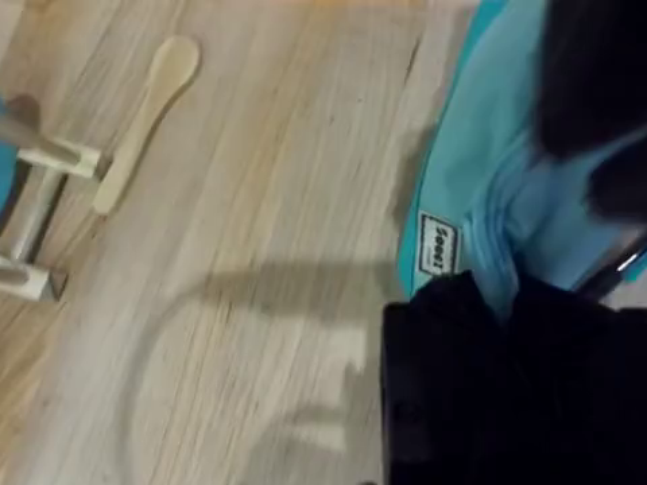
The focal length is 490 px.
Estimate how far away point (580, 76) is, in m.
0.09
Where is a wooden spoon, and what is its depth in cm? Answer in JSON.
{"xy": [144, 121], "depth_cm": 27.5}
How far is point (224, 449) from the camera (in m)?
0.25
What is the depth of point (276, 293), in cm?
26.2
